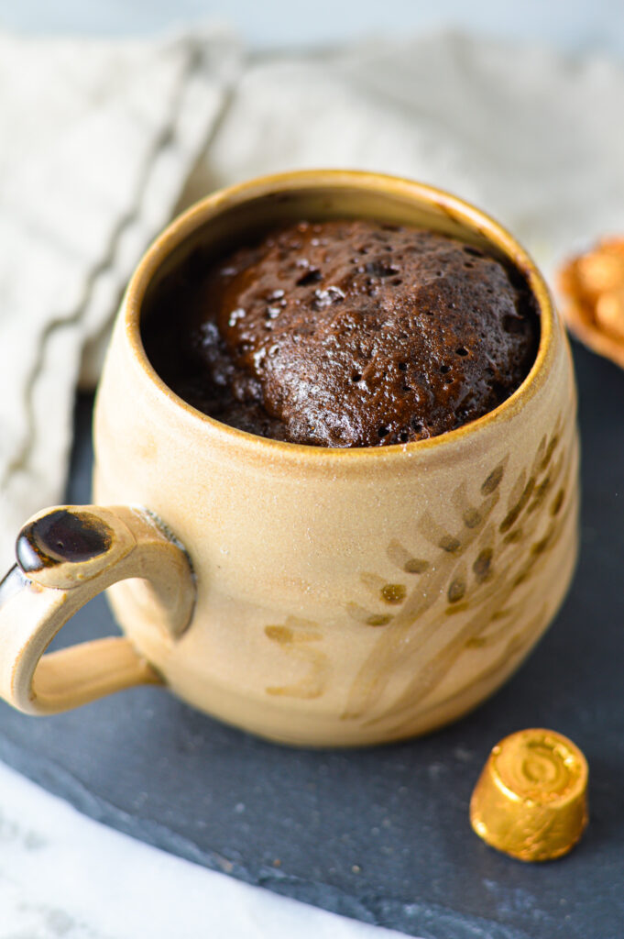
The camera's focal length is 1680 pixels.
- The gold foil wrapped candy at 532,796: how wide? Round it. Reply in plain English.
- Best guess: 2 cm.
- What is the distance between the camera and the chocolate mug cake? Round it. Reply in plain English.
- I'd say 30 cm.
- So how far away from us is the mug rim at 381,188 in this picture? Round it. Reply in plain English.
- I'd say 33 cm.
